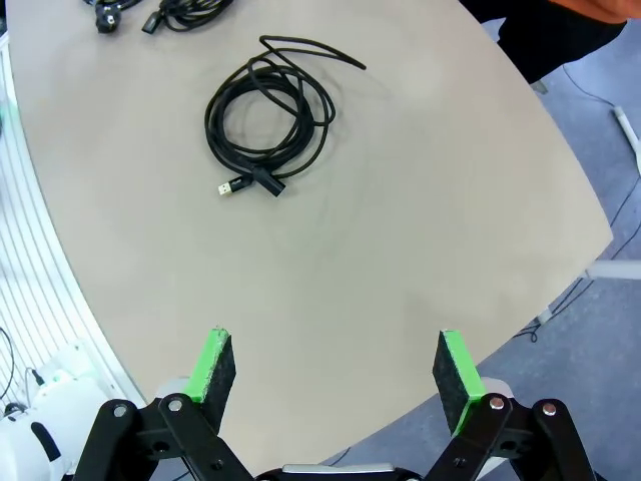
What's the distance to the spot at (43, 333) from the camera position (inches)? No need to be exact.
21 inches

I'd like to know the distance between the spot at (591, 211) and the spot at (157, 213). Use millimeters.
521 millimeters

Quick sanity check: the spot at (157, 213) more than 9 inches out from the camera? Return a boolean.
true

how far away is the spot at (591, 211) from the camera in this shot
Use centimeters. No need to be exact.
37 centimeters

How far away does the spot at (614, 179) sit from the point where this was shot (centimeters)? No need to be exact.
125 centimeters

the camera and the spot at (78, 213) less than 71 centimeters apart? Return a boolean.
true

